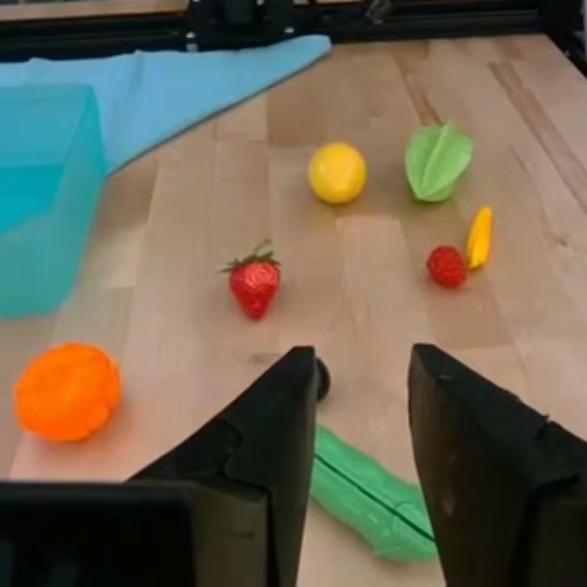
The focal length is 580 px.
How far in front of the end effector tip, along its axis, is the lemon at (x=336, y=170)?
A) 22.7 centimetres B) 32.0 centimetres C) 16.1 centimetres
B
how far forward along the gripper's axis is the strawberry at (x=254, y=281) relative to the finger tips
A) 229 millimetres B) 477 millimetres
A
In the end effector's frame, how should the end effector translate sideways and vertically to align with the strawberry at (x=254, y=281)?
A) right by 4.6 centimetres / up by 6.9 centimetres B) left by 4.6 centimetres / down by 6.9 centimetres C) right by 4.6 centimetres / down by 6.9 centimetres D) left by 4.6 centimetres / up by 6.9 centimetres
B
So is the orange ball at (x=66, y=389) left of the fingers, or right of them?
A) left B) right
A
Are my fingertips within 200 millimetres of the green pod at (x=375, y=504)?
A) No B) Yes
B
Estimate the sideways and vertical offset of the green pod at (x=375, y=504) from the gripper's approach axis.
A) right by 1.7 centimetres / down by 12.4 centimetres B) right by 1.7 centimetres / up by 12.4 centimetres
A
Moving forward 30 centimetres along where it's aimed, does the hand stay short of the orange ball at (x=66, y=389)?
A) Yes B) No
B
